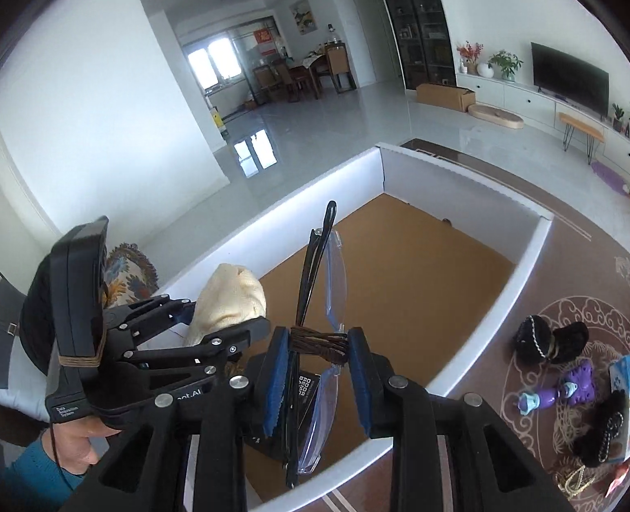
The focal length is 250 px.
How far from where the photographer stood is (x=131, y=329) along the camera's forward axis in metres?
0.130

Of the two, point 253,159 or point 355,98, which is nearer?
point 253,159

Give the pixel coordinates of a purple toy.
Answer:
(573, 385)

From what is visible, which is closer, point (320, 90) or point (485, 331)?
point (485, 331)

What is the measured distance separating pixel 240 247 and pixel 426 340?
25.7 cm

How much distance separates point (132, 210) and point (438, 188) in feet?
6.287

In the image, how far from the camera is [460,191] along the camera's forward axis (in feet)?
0.978

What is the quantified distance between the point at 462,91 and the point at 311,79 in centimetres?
240.1

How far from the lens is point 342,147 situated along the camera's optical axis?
6.192ft

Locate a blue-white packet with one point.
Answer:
[624, 381]

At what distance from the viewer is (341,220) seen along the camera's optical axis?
40.3cm

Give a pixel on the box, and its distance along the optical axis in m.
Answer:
(467, 181), 0.281 m

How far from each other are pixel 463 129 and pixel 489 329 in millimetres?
2239

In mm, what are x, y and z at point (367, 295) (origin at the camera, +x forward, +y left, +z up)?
(296, -63, -48)

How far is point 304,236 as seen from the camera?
1.249ft

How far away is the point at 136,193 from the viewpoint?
56.29 inches

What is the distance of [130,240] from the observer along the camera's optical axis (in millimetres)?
1552

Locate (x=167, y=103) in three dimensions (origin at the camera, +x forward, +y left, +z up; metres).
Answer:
(1.253, 1.000, 1.064)

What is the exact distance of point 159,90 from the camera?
1.170 meters

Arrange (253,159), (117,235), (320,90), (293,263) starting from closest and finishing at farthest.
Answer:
(293,263) → (117,235) → (253,159) → (320,90)
